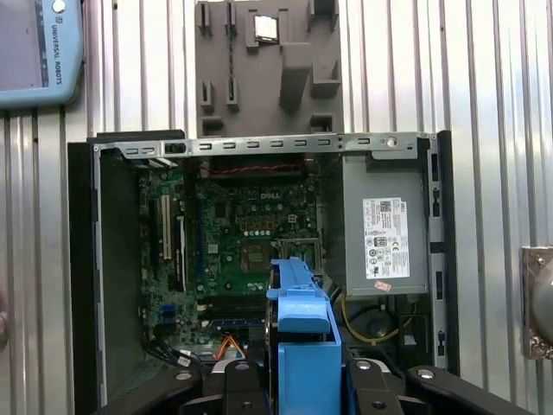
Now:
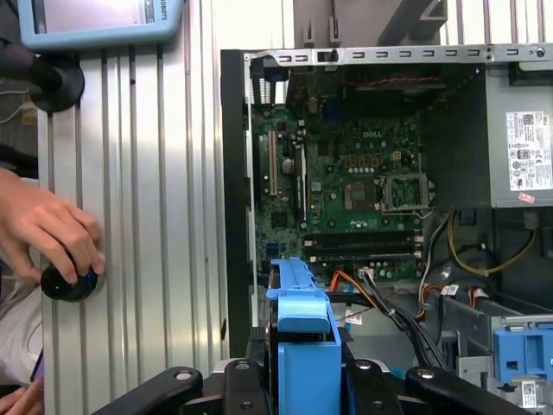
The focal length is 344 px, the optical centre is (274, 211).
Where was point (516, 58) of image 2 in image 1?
[367, 147]
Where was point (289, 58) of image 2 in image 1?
[136, 150]
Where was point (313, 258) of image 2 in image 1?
[205, 323]
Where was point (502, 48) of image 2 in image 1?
[353, 138]
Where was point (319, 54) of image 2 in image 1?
[167, 146]
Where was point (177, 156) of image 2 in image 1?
hidden
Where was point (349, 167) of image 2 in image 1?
[245, 230]
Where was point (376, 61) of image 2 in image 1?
[223, 153]
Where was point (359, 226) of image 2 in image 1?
[255, 288]
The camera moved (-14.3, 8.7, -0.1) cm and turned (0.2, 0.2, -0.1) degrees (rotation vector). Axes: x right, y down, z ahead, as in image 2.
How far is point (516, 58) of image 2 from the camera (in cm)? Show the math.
Match in image 1: (367, 147)
Lens distortion: small
With the camera's turn undone = (367, 147) rotated by (-0.2, -0.2, 0.1) degrees = (366, 148)
Disparity in x = 366 - 516 = -150 px
Pixels from centre = 366 - 274 = 92 px
Depth = (focal length * move right - pixels from centre * move ahead) / disparity = (344 * (-14.3) - 92 * (-0.1)) / (-150) = (-4919.2 - (-9.2)) / (-150) = -4910 / (-150) = 32.7 cm
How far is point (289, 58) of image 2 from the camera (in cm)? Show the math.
Match in image 1: (136, 150)
Lens distortion: small
With the camera's turn undone = (136, 150) rotated by (-0.2, -0.2, 0.1) degrees = (135, 151)
Disparity in x = 135 - 289 = -154 px
Pixels from centre = 135 - 274 = -139 px
Depth = (focal length * move right - pixels from centre * move ahead) / disparity = (344 * (-14.3) - (-139) * (-0.1)) / (-154) = (-4919.2 - 13.9) / (-154) = -4933.1 / (-154) = 32.0 cm
